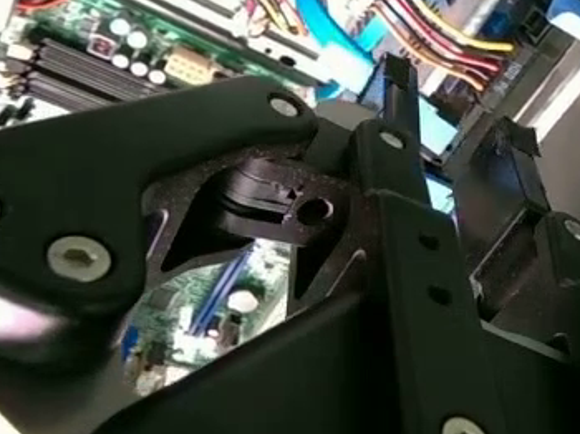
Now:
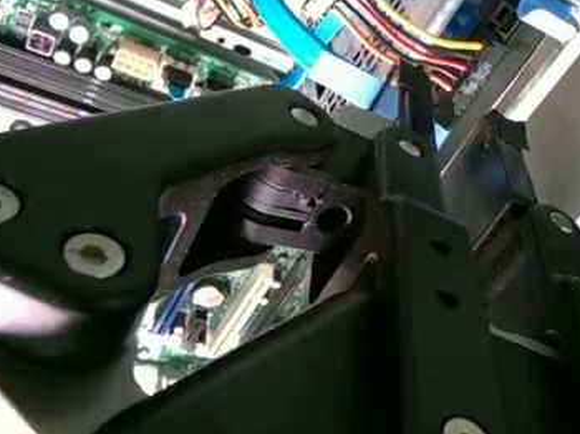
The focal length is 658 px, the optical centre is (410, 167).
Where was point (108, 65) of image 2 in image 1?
[162, 69]
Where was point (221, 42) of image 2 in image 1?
[268, 52]
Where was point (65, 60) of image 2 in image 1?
[123, 64]
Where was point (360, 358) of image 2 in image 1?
on the gripper
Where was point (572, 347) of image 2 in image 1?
on the gripper
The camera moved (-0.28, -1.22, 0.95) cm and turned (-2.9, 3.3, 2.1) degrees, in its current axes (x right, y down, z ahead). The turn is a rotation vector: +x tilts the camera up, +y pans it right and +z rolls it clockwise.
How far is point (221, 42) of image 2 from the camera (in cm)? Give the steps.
Match in image 1: (268, 52)
Lens distortion: small
Without the rotation = (268, 52) rotated by (2.9, -3.3, -2.1) degrees = (221, 22)
Parallax in y = 22 - 42 = -20 px
Pixels from centre = 22 - 167 = -145 px
Depth = (focal length * move down - pixels from centre * move ahead) / parallax = (658 * (-1.22) - (-145) * 0.95) / (-20) = (-802.76 - (-137.75)) / (-20) = -665.01 / (-20) = 33.3 cm
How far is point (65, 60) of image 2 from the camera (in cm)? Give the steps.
Match in image 1: (123, 64)
Lens distortion: small
Without the rotation = (123, 64) rotated by (2.9, -3.3, -2.1) degrees = (69, 38)
Parallax in y = 38 - 60 = -22 px
Pixels from centre = 38 - 167 = -129 px
Depth = (focal length * move down - pixels from centre * move ahead) / parallax = (658 * (-1.22) - (-129) * 0.95) / (-22) = (-802.76 - (-122.55)) / (-22) = -680.21 / (-22) = 30.9 cm
